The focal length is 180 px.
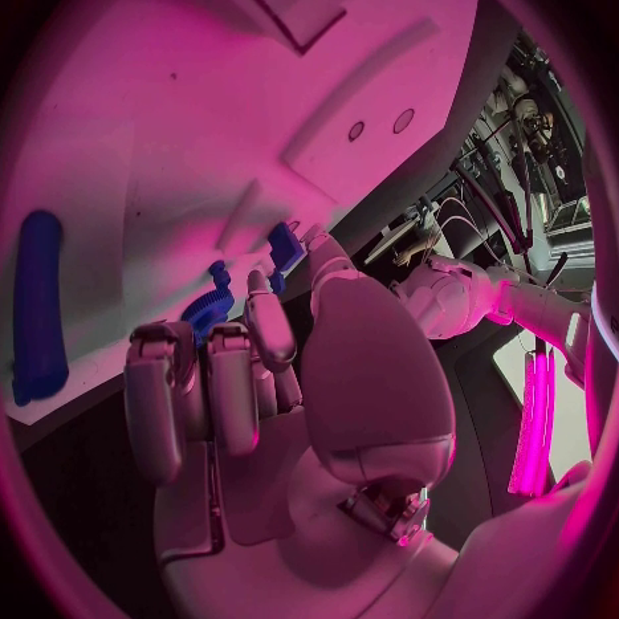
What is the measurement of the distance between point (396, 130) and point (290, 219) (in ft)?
0.346

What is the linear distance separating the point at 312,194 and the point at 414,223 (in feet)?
5.109

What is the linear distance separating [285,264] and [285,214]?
1.21 inches

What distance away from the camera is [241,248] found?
0.403ft

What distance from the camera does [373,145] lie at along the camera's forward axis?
0.108 metres

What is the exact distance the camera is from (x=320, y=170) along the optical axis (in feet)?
0.335

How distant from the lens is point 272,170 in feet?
0.287

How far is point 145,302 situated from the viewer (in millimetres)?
92

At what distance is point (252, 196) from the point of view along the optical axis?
0.296ft

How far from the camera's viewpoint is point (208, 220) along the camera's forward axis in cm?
8.7

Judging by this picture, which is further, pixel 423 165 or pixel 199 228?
pixel 423 165

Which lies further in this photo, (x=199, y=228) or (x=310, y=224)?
(x=310, y=224)

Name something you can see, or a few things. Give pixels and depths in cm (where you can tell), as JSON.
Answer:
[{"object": "gear", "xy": [203, 312], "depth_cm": 15.3}, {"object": "long blue peg", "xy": [39, 301]}]

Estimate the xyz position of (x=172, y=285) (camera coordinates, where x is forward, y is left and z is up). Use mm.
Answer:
(105, 97, 14)

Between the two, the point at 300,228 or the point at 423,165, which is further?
the point at 423,165

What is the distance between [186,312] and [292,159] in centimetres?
14.1

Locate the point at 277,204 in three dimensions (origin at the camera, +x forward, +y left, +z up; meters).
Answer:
(0.109, 0.021, 0.055)

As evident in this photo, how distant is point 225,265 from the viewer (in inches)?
5.47
